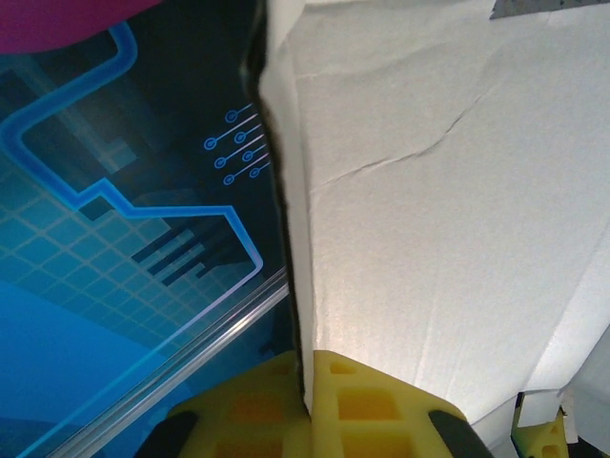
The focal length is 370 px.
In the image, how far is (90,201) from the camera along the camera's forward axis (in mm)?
414

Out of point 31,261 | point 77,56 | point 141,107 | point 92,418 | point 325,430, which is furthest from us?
point 92,418

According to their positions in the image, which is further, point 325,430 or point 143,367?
point 143,367

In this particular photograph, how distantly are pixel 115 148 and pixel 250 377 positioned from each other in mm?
388

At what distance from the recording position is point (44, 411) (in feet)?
1.969

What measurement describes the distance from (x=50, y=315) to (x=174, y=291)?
180 mm

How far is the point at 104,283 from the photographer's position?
508 mm

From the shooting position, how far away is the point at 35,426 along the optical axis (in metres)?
0.610

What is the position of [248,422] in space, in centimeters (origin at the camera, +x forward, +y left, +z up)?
(6.4, 1.0, -3.3)

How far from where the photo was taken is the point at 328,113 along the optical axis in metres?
0.087

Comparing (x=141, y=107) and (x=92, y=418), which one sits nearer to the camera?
(x=141, y=107)

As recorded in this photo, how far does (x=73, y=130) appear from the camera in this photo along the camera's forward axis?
0.354 meters

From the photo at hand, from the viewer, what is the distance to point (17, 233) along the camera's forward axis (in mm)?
384

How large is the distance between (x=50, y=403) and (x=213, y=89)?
56.2 cm

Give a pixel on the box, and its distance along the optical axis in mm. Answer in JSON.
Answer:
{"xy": [429, 210], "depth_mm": 110}

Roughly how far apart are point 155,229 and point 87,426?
0.475 m

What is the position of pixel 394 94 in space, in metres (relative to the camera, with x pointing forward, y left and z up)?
(0.091, -0.021, 0.034)

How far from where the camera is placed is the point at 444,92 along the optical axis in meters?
0.095
